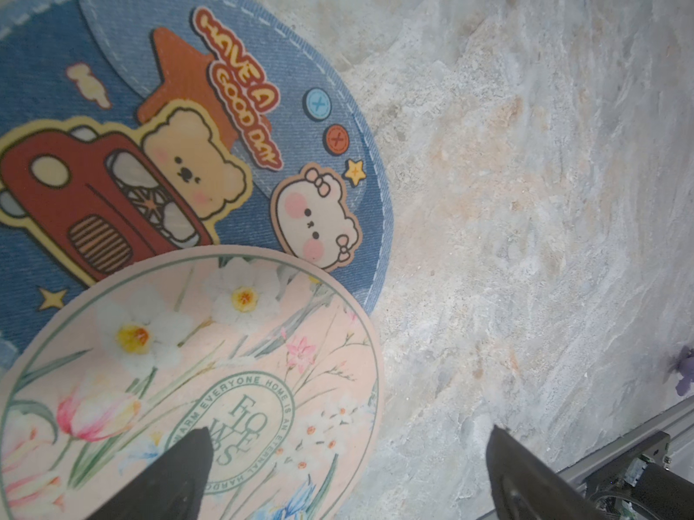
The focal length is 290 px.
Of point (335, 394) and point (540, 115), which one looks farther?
point (540, 115)

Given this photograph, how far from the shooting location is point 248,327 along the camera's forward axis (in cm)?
14.4

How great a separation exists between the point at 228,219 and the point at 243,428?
100 mm

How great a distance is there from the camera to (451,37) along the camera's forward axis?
171 millimetres

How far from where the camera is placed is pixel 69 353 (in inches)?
4.59

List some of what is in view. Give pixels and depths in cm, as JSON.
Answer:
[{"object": "flower coaster", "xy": [197, 383], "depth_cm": 13.8}, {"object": "blue bear coaster", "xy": [170, 134], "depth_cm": 12.1}]

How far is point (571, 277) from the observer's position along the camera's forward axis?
0.258 meters

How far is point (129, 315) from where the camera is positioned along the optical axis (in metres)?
0.123

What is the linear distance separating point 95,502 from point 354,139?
197 mm

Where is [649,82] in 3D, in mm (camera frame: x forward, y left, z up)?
(265, -279, 153)

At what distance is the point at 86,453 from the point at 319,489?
0.396 ft

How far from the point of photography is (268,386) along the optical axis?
0.153 metres

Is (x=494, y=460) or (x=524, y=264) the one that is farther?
(x=524, y=264)

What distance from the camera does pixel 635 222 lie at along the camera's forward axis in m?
0.292

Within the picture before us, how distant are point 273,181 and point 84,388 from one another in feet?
0.371

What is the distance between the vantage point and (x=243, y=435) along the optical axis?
15.1cm

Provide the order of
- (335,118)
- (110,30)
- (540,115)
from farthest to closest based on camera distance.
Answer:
1. (540,115)
2. (335,118)
3. (110,30)

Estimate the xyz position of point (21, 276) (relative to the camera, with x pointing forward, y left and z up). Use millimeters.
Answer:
(108, 118, -6)
